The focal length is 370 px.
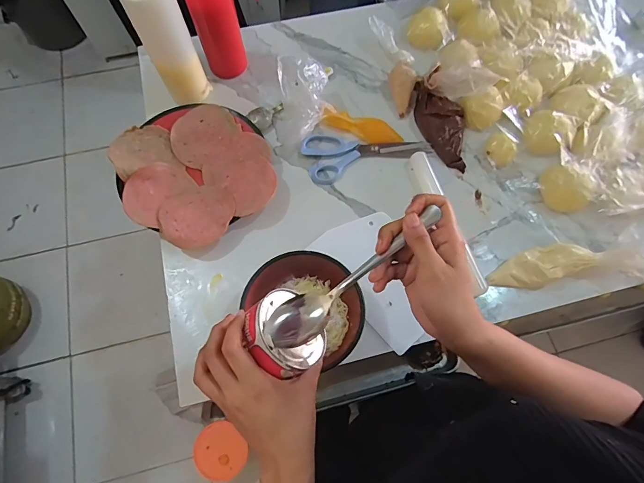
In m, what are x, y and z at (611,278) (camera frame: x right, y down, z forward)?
(0.394, 0.050, 0.504)

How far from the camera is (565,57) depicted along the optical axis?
23.03 inches

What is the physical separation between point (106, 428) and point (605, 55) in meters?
1.615

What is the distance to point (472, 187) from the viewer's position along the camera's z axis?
0.570 metres

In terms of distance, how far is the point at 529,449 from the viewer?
0.734 ft

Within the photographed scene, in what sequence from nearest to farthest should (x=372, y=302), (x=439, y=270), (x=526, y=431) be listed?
(x=526, y=431), (x=439, y=270), (x=372, y=302)

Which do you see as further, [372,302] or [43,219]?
[43,219]

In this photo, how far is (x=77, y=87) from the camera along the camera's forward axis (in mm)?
1655

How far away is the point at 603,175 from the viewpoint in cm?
52.1

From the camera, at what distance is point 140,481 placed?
119.5 centimetres

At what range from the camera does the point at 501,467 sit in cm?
22.2

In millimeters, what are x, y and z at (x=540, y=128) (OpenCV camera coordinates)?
(328, -169, 561)

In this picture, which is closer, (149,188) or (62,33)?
(149,188)

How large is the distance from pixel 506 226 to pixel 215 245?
16.51 inches

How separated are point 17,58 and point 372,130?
1.921 metres

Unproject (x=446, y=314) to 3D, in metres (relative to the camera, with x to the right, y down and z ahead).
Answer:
(0.096, 0.056, 0.288)

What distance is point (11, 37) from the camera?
1719 millimetres

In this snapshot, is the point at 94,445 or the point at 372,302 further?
the point at 94,445

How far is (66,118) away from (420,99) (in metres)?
1.656

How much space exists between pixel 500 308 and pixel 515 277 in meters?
0.047

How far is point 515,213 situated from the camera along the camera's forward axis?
552 mm

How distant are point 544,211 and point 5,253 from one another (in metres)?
1.743

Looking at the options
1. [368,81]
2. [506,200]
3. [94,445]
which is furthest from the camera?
[94,445]
